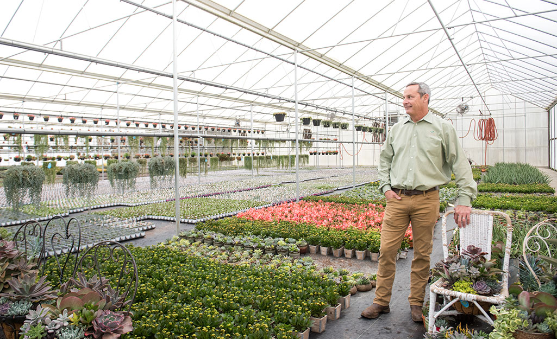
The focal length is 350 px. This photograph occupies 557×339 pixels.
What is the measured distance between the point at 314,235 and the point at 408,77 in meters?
12.2

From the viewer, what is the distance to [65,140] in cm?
737

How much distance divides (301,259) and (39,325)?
291 centimetres

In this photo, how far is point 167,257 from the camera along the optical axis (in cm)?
432

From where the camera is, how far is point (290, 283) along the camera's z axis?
3.39 metres

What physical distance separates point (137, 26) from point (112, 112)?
10.1m

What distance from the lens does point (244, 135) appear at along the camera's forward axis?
21672 mm

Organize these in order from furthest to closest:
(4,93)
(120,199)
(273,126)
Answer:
(273,126)
(4,93)
(120,199)

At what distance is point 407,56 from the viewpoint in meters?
11.9

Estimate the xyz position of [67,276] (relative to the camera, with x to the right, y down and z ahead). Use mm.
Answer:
(-2186, 1110, 3654)

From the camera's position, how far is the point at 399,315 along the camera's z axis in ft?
9.80

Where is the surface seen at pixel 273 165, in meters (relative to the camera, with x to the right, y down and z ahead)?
(-0.28, -0.20, 18.36)

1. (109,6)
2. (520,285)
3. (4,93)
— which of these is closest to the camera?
(520,285)

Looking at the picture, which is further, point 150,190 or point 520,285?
point 150,190

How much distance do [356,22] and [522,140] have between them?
67.1 feet

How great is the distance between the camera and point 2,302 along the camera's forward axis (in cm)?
242

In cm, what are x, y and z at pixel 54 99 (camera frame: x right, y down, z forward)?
(-862, -270, 1356)

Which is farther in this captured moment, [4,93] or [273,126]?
[273,126]

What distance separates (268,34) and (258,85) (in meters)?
4.85

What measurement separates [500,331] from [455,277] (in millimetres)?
447

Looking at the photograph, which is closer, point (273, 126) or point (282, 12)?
point (282, 12)

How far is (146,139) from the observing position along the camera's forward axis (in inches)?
348

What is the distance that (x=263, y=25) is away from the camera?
8.34 meters
